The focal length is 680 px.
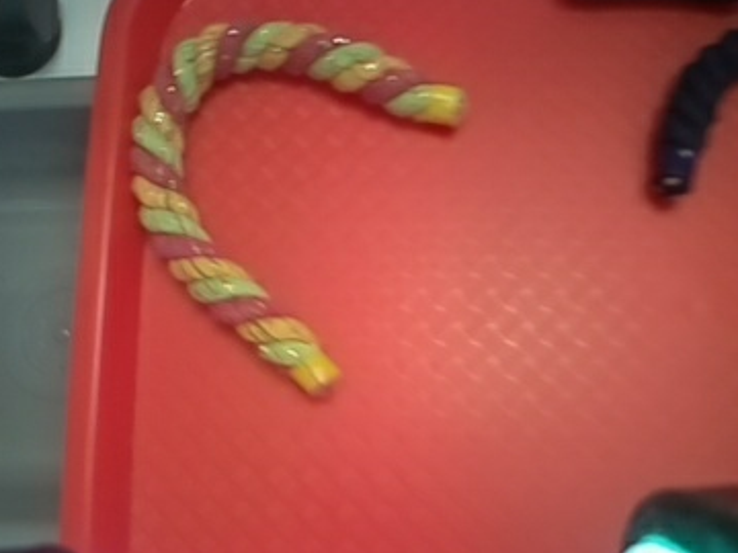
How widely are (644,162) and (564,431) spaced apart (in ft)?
0.32

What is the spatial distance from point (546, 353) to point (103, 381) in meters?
0.14

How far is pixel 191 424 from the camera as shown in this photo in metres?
0.22

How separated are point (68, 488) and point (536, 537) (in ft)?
0.49

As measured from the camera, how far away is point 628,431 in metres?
0.21

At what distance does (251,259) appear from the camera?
0.24 metres

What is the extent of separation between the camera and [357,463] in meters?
0.21

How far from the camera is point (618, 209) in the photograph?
0.23 meters

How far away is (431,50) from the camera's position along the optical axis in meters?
0.25

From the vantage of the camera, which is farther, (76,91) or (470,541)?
(76,91)

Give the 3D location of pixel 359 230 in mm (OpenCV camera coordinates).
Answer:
(-3, -16, 237)

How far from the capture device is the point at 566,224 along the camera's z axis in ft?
0.76

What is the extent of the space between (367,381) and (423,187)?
7.0cm

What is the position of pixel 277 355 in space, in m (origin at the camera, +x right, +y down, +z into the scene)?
(-0.030, 0.025, 0.219)

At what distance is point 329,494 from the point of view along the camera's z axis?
0.699 ft
